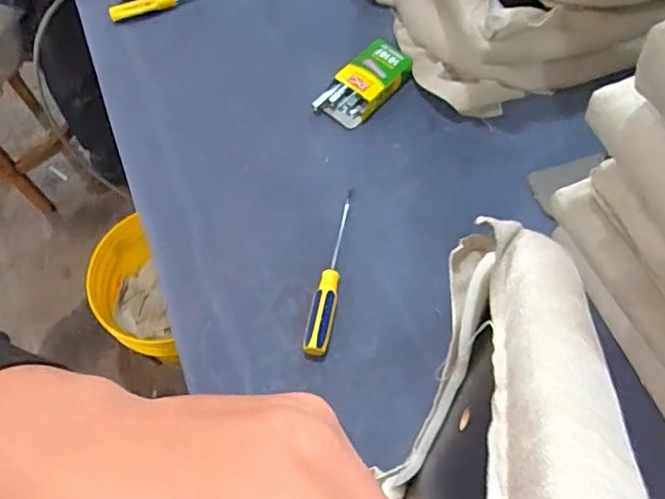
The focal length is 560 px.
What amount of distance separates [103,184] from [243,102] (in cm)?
98.3

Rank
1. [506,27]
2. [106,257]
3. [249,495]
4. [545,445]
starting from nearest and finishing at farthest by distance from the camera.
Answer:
[249,495] → [545,445] → [506,27] → [106,257]

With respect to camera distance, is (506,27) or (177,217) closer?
(506,27)

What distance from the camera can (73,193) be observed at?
1.76 m

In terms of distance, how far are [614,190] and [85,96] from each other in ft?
4.26

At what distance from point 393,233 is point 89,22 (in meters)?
0.65

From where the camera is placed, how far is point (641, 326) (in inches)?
24.75

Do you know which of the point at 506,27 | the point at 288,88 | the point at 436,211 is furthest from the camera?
the point at 288,88

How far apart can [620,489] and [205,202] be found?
26.82 inches

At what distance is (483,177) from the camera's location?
81.9cm

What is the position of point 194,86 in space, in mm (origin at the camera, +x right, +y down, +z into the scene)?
(-225, -266, 918)

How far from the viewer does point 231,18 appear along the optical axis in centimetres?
99.7

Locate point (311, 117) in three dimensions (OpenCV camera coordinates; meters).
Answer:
(-0.032, -0.205, 0.869)

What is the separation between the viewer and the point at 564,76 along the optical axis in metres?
0.83

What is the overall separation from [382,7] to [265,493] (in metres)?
0.96

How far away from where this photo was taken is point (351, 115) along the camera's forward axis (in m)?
0.87

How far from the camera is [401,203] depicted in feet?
2.65

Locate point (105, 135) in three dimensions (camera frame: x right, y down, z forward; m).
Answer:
(-0.633, -0.317, 1.574)

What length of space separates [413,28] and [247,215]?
0.42 m

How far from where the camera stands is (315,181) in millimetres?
823

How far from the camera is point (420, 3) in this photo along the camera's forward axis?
90.0 cm

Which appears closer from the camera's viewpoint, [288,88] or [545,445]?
[545,445]

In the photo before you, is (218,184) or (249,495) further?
(218,184)
